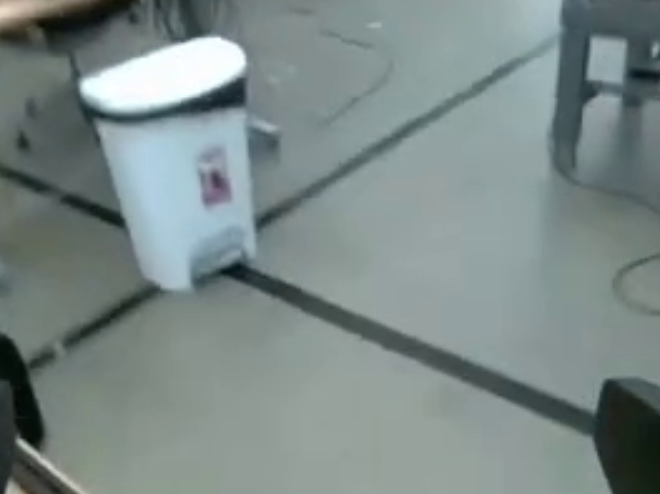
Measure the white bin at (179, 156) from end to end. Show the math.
Actual size ~ 63.6 cm
Edge pixels: (154, 52), (229, 265)
Apparent size = sqrt((229 - 154)**2 + (265 - 52)**2) = 226 px
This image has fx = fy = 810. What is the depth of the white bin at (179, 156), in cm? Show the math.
Depth = focal length * actual size / apparent size = 810 * 63.6 / 226 = 227.9 cm
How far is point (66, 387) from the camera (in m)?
2.055
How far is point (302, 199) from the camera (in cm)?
270.1
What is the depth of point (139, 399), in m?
1.981
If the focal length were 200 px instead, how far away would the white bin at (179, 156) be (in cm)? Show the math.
Depth = focal length * actual size / apparent size = 200 * 63.6 / 226 = 56.3 cm
